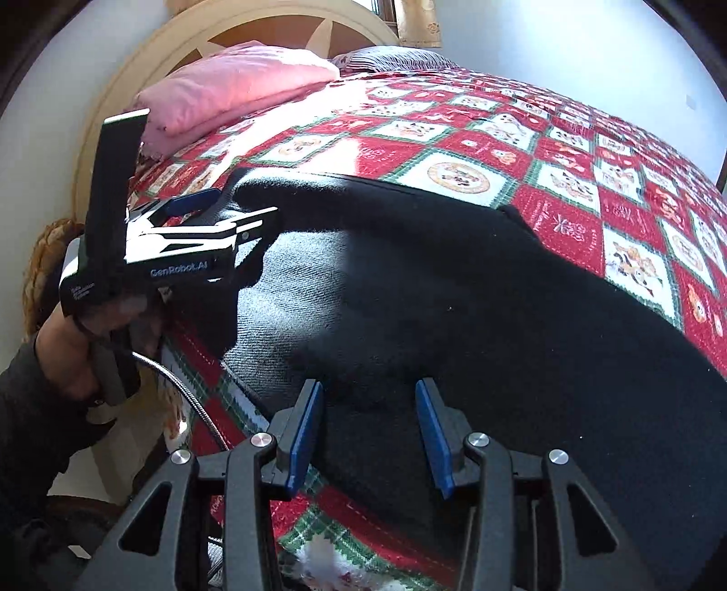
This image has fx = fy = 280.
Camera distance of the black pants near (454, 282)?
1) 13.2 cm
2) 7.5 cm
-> 1) 13.2 cm
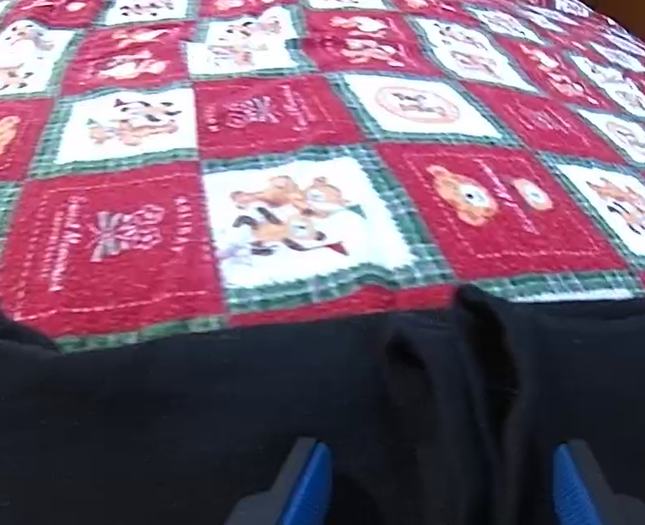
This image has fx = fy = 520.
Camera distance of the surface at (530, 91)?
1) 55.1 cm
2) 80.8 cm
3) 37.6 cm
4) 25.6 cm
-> 3) 37.6 cm
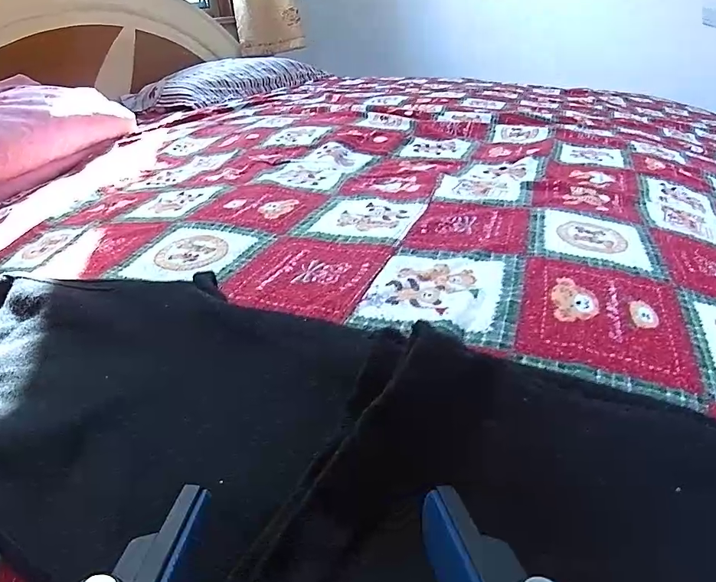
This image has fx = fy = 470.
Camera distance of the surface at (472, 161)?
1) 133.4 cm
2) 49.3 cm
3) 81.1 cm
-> 2) 49.3 cm
